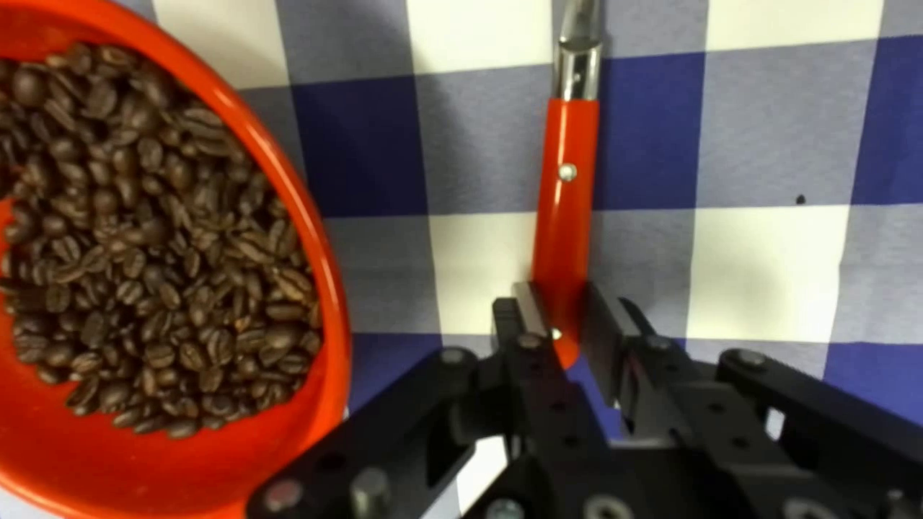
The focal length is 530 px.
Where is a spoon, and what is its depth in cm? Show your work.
Pixel: (565, 209)
Opposite edges: (541, 180), (593, 185)
Size in the image = √((593 - 541)² + (185 - 180)²) = 52 px
Physical size ≈ 1.5 cm
Distance from the camera = focal length × physical size / size in the image = 530 × 1.5 / 52 = 15.3 cm
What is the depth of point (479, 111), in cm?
16.1
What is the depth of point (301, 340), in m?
0.181
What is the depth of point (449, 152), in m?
0.166
